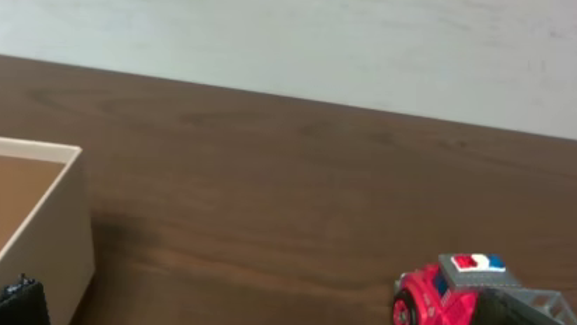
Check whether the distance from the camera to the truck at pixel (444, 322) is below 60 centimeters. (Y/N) Y.
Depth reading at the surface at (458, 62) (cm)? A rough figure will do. 56 centimeters.
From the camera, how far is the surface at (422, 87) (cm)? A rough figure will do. 59 centimeters.
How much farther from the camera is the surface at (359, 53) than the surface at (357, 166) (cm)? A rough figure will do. 8 centimeters.
